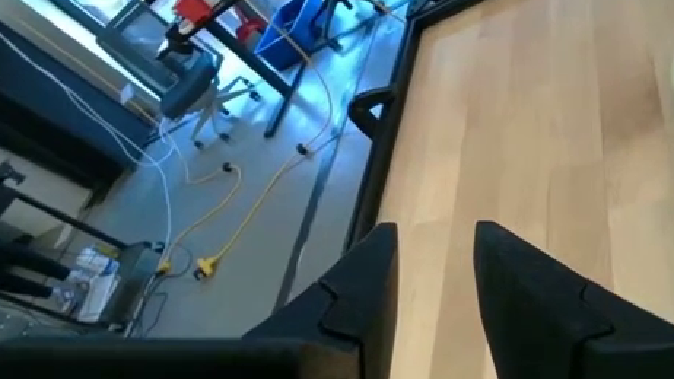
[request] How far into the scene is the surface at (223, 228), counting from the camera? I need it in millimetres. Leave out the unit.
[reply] 2655
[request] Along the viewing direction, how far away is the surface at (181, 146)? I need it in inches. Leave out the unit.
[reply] 156.2
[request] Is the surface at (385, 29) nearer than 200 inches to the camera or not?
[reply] yes
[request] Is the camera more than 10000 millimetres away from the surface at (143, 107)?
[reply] no
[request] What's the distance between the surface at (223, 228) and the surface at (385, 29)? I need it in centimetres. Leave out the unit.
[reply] 145.1
